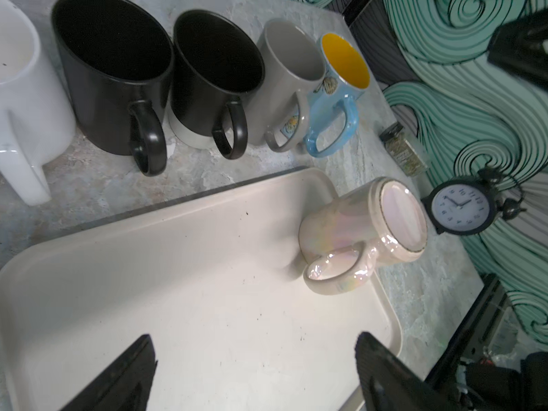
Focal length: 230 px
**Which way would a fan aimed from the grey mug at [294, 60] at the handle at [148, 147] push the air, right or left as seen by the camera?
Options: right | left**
left

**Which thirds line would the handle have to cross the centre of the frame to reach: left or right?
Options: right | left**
right

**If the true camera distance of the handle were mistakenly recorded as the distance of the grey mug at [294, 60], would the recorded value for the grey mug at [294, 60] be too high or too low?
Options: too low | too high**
too low

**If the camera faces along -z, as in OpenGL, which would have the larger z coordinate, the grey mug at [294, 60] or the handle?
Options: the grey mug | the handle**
the handle

